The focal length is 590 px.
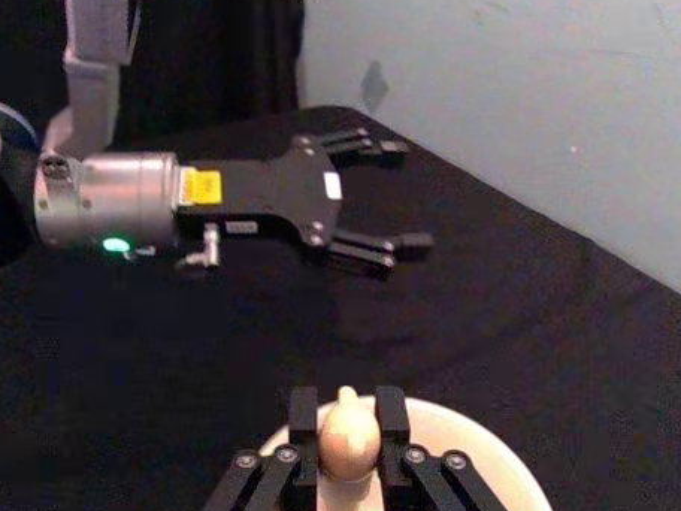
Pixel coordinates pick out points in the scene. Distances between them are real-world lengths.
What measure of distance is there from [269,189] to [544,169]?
343mm

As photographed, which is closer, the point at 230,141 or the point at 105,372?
the point at 105,372

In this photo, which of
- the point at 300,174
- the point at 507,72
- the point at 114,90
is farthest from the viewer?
the point at 507,72

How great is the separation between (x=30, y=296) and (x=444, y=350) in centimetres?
33.7

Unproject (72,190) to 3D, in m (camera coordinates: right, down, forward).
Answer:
(-0.147, -0.036, 0.315)

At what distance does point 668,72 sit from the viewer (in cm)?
44.9

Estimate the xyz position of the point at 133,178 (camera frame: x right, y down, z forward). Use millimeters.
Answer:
(-117, -43, 325)

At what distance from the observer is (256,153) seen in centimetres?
73.6

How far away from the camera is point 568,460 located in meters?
0.362

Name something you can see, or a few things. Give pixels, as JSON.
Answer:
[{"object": "cup", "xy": [502, 487]}]

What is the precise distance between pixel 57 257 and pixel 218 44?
0.542 meters

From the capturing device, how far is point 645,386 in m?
0.410

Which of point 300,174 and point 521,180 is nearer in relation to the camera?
point 300,174

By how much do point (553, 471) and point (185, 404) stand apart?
232 millimetres

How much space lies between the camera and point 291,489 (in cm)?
13.3

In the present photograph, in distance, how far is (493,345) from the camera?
44.3 cm

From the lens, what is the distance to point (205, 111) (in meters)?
0.981

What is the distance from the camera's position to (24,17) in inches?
30.81
